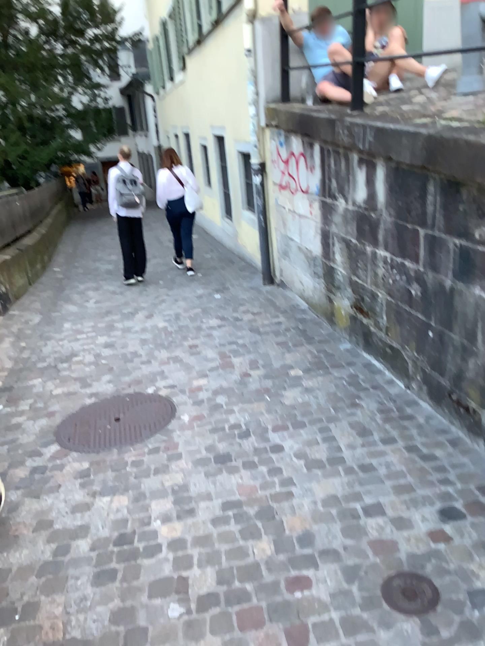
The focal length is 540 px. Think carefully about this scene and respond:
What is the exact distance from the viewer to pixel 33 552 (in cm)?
220

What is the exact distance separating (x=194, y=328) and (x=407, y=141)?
2692mm

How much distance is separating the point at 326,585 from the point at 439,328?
1444 millimetres

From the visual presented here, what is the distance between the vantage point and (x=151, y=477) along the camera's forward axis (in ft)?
8.68

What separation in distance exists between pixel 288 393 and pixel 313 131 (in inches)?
78.5

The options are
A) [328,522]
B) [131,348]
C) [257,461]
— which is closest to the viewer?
[328,522]

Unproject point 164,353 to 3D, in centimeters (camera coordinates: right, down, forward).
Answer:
(-63, 30, 435)

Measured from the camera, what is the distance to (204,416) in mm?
3227

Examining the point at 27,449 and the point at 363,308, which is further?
the point at 363,308

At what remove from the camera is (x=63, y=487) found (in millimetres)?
2648

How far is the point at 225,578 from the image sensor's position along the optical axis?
6.41ft

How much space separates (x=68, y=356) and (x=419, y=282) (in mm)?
3017

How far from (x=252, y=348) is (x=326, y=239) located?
3.41 feet

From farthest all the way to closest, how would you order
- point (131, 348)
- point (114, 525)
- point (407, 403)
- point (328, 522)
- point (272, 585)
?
point (131, 348) > point (407, 403) > point (114, 525) > point (328, 522) > point (272, 585)

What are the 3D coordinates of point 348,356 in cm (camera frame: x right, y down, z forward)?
(76, 28, 381)

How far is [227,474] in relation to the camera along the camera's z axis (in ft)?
8.50

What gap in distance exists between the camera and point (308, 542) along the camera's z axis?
2.07 meters

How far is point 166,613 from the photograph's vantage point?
1831 millimetres

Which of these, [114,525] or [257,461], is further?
[257,461]

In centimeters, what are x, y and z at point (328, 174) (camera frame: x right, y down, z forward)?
(64, -105, 397)

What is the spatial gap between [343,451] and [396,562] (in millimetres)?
750

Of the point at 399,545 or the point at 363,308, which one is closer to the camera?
the point at 399,545

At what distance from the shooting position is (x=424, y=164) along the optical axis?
2.53 metres
